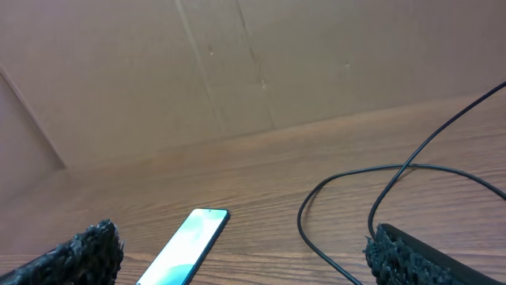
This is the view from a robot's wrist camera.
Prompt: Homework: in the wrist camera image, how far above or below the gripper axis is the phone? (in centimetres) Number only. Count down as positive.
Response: 22.2

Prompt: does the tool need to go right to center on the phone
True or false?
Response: False

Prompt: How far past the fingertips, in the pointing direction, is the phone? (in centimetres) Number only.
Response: 16.2

